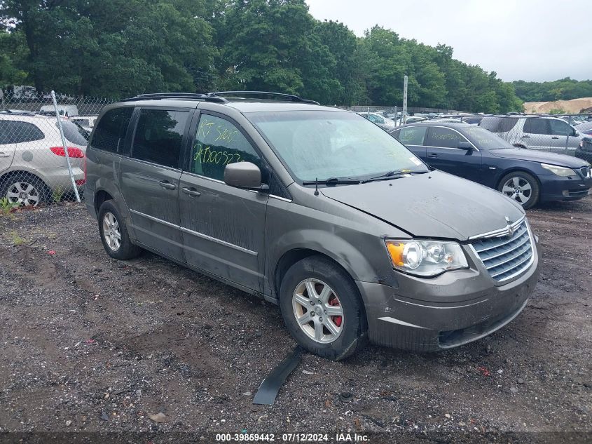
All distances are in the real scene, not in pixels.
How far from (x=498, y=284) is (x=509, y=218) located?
2.17ft

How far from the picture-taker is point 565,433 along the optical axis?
2.77 m

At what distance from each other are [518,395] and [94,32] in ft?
121

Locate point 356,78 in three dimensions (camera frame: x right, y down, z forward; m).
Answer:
(8.12, -19.35, 64.75)

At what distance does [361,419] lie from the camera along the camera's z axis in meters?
2.90

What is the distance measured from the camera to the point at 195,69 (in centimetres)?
4503

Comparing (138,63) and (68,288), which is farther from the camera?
(138,63)

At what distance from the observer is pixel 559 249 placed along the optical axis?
6273mm

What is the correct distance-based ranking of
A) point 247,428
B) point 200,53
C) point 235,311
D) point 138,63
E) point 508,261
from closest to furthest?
point 247,428
point 508,261
point 235,311
point 138,63
point 200,53

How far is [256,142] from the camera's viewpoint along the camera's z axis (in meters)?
3.83

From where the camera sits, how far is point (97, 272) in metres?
5.44

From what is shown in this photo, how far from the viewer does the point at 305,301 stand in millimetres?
3533

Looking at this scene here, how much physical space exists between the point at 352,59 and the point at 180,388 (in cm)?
6335

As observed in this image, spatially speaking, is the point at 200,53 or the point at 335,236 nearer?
the point at 335,236

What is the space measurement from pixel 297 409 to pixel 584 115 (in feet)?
39.4

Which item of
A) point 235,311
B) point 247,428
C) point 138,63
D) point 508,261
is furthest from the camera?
point 138,63

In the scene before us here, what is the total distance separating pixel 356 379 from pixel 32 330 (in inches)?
109

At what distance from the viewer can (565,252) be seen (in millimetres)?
6145

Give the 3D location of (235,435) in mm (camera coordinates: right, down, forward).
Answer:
(-355, 1241, 2801)

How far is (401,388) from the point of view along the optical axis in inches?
127

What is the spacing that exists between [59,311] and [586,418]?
4.24 meters

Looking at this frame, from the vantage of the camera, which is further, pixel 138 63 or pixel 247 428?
pixel 138 63

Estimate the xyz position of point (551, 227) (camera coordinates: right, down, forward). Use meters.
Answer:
(3.93, 0.09, 7.40)
